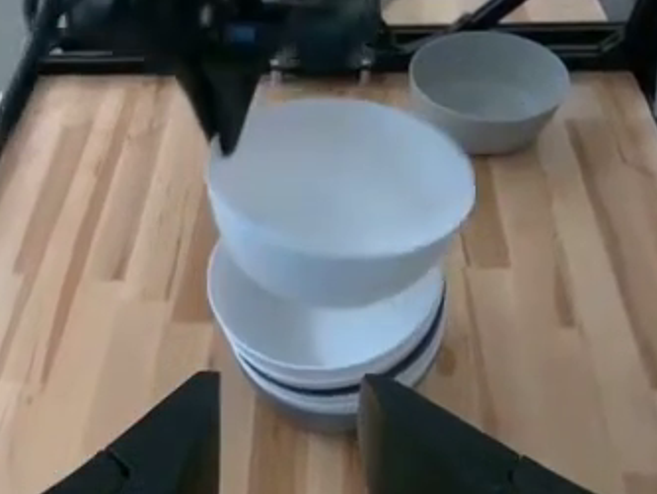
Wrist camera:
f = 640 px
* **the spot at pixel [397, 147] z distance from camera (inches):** 15.9
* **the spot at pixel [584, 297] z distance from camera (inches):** 23.2
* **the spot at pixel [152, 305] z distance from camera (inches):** 22.2
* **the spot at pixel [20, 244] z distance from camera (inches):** 23.9
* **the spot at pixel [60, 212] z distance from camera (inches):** 25.1
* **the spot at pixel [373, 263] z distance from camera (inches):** 14.1
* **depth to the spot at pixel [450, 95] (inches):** 29.5
